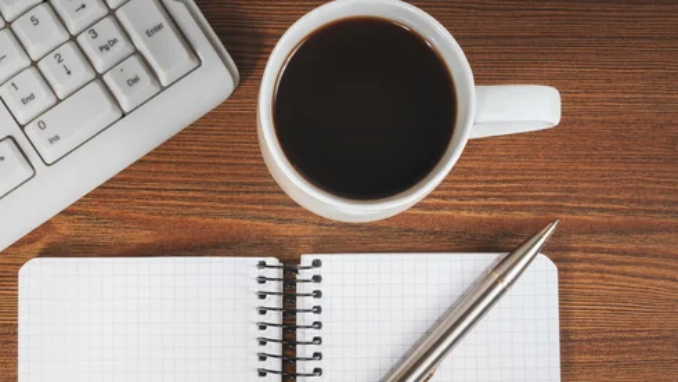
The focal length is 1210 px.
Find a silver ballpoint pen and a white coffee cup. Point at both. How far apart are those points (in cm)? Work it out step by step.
Silver ballpoint pen: at (432, 350), depth ≈ 49.6 cm
White coffee cup: at (468, 116), depth ≈ 43.9 cm
Offset across the image ≈ 9.0 cm
Depth offset = 49.6 − 43.9 = 5.7 cm
Total distance = √(offset across the image² + depth offset²) = √(9.0² + 5.7²) = 10.7 cm
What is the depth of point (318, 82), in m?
0.466
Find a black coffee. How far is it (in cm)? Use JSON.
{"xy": [364, 108], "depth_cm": 46.7}
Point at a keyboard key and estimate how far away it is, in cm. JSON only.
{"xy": [74, 122], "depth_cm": 46.0}
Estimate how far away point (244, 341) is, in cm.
50.5
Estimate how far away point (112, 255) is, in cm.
50.8
